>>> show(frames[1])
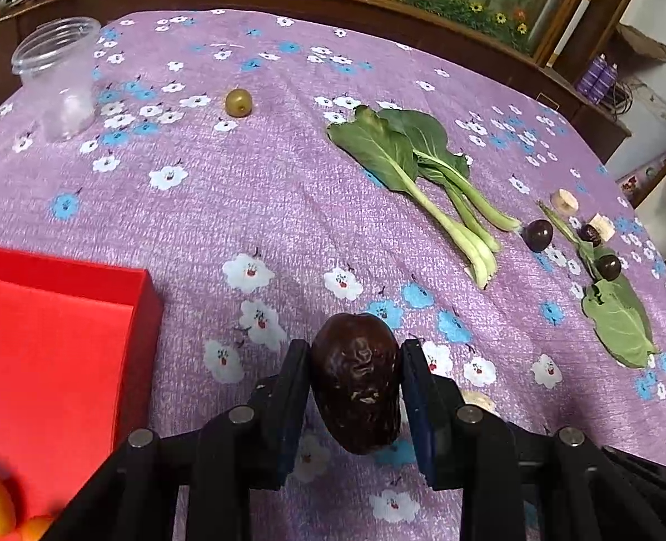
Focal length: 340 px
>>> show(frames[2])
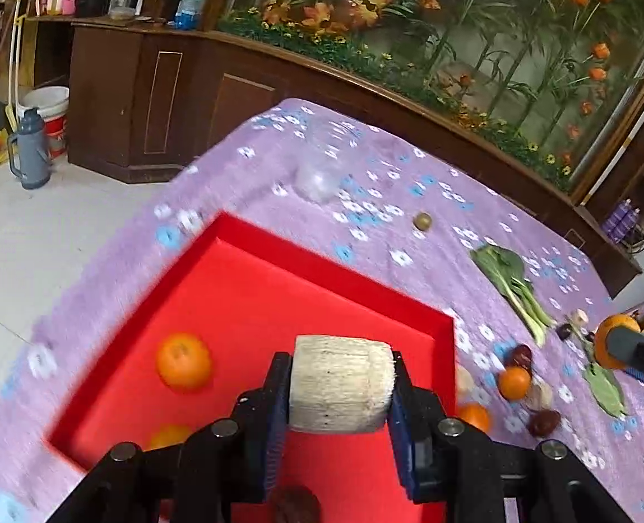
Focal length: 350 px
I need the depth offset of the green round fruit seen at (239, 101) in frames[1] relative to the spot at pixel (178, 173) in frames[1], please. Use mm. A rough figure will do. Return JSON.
{"value_mm": 40}
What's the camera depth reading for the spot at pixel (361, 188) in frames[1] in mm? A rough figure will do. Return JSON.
{"value_mm": 230}
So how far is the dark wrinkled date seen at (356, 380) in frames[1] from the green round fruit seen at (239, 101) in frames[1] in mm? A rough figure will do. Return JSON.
{"value_mm": 235}
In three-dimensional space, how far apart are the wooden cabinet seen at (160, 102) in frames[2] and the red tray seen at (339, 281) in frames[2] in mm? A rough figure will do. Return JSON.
{"value_mm": 1349}
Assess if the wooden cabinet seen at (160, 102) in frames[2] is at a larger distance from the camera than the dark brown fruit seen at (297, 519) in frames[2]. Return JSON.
{"value": true}
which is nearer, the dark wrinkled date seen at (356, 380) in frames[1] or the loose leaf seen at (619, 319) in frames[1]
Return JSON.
{"value": "dark wrinkled date"}
